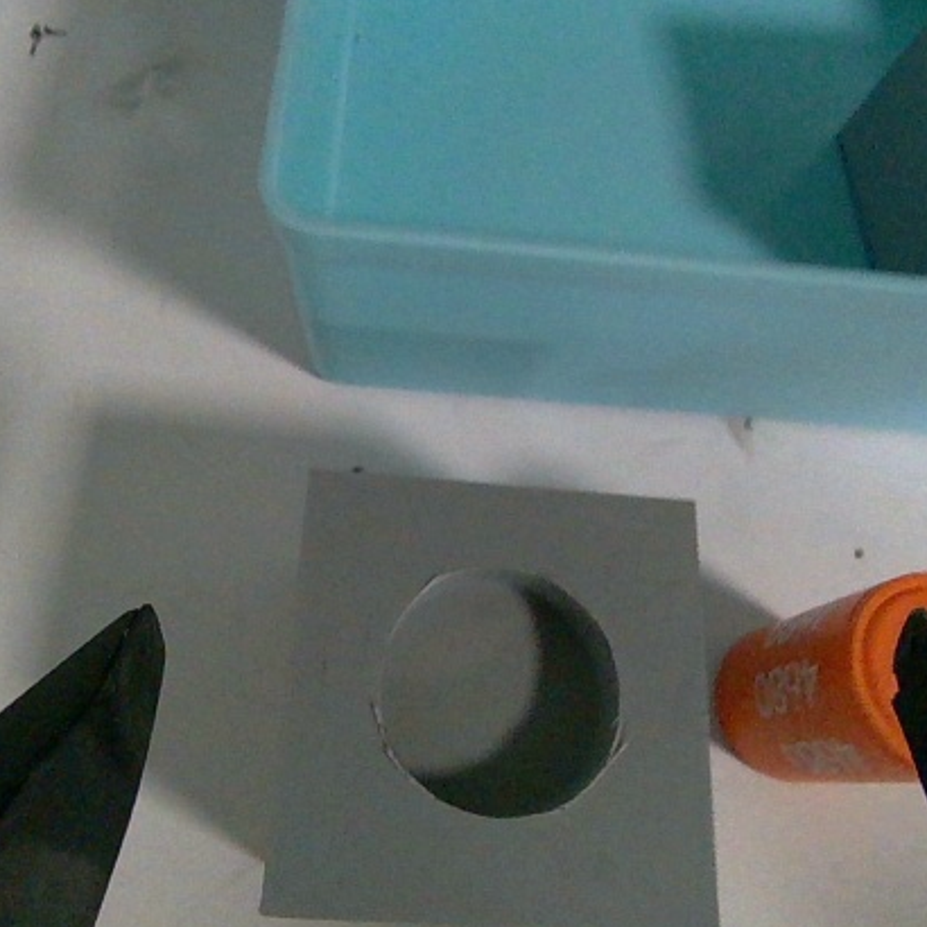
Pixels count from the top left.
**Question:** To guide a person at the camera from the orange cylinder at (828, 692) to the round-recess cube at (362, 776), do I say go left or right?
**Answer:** Left.

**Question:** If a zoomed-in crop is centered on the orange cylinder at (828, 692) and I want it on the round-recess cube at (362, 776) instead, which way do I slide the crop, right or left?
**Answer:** Left.

